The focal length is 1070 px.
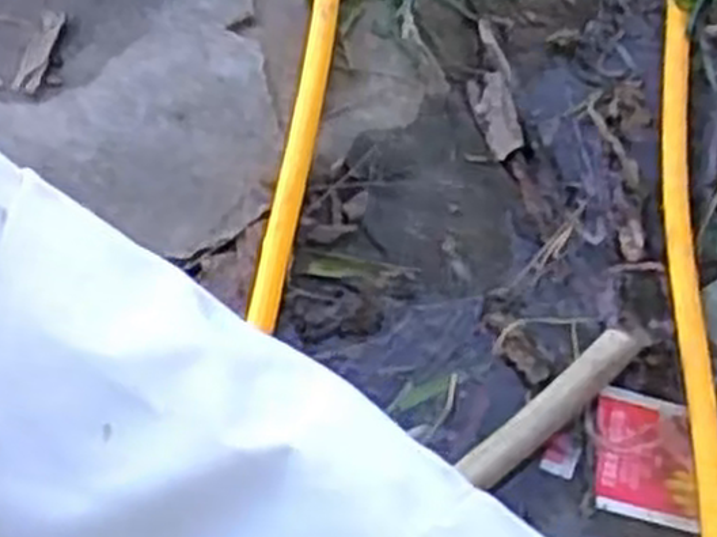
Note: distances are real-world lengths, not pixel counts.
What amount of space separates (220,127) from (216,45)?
0.264 ft

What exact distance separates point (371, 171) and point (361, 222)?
43mm

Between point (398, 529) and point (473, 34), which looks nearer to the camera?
point (398, 529)

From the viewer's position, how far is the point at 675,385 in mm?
784

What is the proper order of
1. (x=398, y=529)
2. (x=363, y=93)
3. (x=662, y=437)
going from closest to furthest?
(x=398, y=529) → (x=662, y=437) → (x=363, y=93)

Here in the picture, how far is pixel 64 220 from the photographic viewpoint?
322 mm

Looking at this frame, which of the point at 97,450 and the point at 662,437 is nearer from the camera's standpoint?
the point at 97,450

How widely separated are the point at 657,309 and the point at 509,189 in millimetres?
149

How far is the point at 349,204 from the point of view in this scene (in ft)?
2.711

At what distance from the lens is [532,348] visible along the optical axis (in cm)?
79.2

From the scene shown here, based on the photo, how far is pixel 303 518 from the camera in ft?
0.861

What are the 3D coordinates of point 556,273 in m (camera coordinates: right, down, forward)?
(0.153, 0.004, 0.824)

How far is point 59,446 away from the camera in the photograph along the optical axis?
27.8 centimetres

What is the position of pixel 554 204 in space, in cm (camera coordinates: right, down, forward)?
(15.8, -5.1, 85.5)

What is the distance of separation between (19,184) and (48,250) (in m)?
0.032

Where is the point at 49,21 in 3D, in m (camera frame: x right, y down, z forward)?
(-0.258, -0.207, 0.905)

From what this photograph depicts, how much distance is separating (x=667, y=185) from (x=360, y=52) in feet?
0.907

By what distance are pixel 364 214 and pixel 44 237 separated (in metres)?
0.521

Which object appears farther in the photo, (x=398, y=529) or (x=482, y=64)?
(x=482, y=64)

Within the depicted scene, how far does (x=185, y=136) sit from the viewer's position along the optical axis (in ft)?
2.802

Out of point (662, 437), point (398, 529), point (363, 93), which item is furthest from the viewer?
point (363, 93)

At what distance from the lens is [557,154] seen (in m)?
0.884

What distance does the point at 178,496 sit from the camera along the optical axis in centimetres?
26.8
